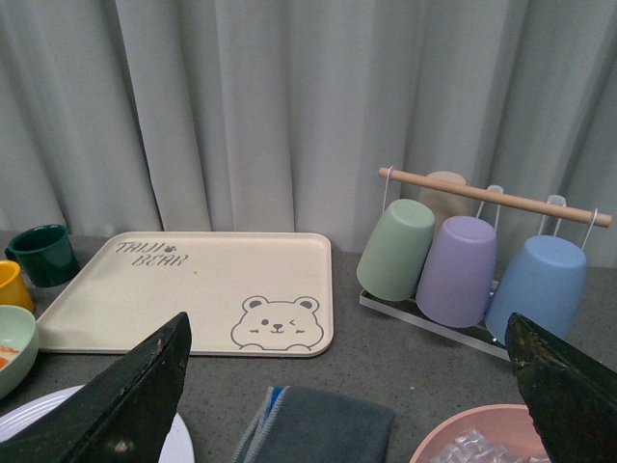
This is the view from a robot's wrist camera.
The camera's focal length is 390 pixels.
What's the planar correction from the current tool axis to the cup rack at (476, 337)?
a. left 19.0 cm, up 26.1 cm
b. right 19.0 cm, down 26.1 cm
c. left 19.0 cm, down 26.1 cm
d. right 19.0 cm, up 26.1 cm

b. right 19.0 cm, down 26.1 cm

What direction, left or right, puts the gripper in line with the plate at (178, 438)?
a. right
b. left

b. left

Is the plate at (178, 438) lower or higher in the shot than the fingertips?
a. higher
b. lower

b. lower

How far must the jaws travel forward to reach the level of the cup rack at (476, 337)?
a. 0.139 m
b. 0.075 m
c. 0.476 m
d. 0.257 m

d. 0.257 m

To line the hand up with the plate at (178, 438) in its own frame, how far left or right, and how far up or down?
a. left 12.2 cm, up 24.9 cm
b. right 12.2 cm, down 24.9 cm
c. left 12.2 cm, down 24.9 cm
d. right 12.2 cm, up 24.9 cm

c. left 12.2 cm, down 24.9 cm

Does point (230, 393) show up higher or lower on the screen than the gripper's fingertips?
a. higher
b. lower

b. lower

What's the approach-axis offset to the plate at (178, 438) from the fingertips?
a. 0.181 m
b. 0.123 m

b. 0.123 m

